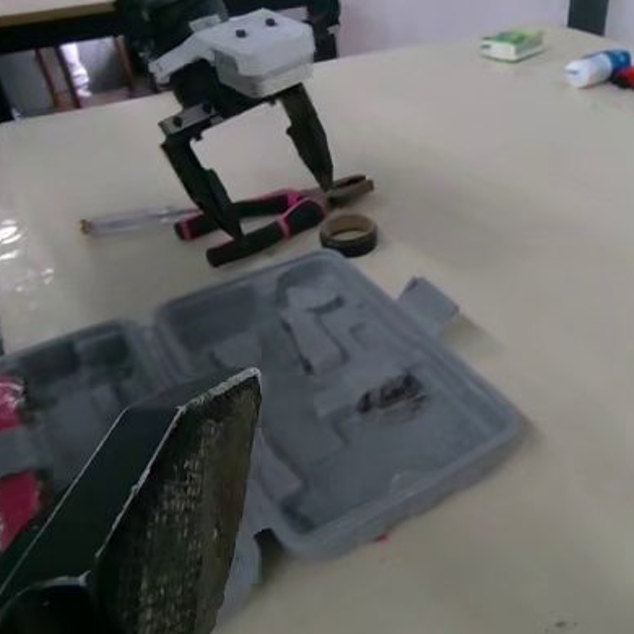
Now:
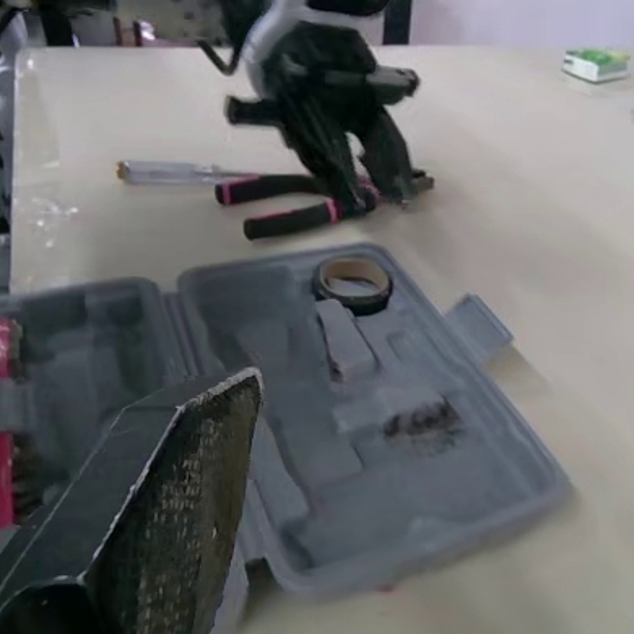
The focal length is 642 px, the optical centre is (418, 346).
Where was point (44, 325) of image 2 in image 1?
[42, 377]
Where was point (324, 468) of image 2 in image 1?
[309, 449]
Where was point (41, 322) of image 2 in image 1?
[38, 374]
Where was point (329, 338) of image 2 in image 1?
[298, 340]
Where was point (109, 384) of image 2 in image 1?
[110, 414]
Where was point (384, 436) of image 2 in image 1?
[359, 413]
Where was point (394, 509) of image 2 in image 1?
[375, 471]
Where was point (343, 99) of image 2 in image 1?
moved
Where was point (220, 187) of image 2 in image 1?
[178, 225]
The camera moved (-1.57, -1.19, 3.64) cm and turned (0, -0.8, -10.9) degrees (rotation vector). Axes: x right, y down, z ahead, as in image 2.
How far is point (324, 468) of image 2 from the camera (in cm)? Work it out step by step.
In image 1: (309, 449)
Lens distortion: small
With the camera's turn undone = (309, 449) rotated by (0, 0.8, 10.9) degrees = (301, 427)
Shift in y = 427 − 468 = -41 px
Pixels from centre = 427 − 346 = 81 px
Depth = (focal length × move down − pixels from centre × move ahead) ÷ shift = (642 × (-1.19) − 81 × 3.64) ÷ (-41) = (-763.98 − 294.84) ÷ (-41) = -1058.82 ÷ (-41) = 25.8 cm
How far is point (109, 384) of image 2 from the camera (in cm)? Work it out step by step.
In image 1: (110, 414)
Lens distortion: small
With the camera's turn undone = (110, 414) rotated by (0, 0.8, 10.9) degrees = (114, 355)
Shift in y = 355 − 384 = -29 px
Pixels from centre = 355 − 346 = 9 px
Depth = (focal length × move down − pixels from centre × move ahead) ÷ shift = (642 × (-1.19) − 9 × 3.64) ÷ (-29) = (-763.98 − 32.76) ÷ (-29) = -796.74 ÷ (-29) = 27.5 cm
